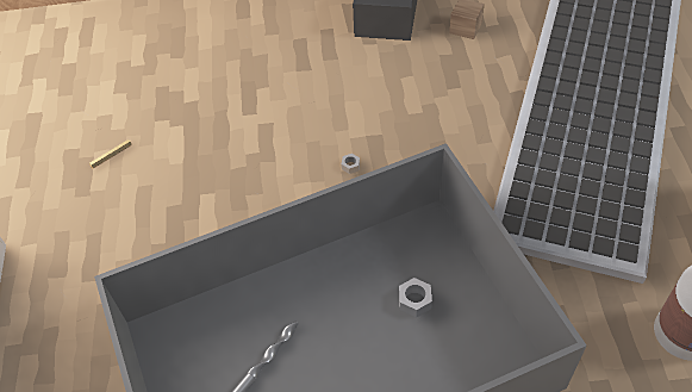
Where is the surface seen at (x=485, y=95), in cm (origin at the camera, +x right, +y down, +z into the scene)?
(13.9, -10.0, 77.1)

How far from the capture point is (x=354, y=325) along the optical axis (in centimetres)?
62.4

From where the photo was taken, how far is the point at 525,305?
1.947 feet

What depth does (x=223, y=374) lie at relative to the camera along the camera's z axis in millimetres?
604

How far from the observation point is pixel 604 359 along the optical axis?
23.70 inches

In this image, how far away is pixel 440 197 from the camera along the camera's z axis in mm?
690

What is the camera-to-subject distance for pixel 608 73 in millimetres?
758

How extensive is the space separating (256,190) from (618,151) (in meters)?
0.331

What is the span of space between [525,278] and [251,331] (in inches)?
8.72

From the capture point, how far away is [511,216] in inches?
26.14

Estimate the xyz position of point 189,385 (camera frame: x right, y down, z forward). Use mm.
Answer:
(-122, 149, 600)

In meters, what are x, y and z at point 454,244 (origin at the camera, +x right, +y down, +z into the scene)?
(0.093, 0.042, 0.666)

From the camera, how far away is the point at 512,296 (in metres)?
0.612

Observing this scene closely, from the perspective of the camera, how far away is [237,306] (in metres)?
0.639
